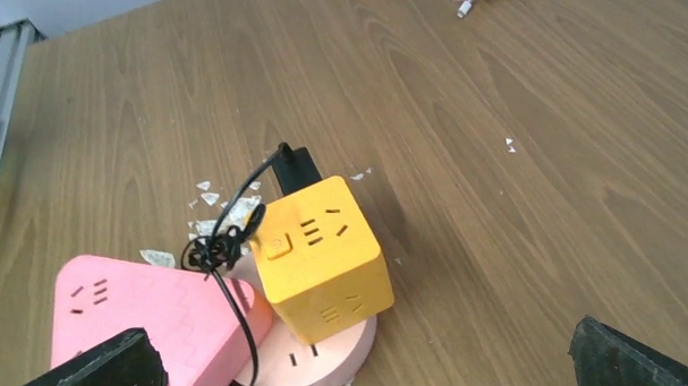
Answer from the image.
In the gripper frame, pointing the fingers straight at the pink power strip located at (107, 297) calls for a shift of 15.1 centimeters to the left and 9.2 centimeters down.
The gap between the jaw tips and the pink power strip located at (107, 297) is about 22.1 centimeters.
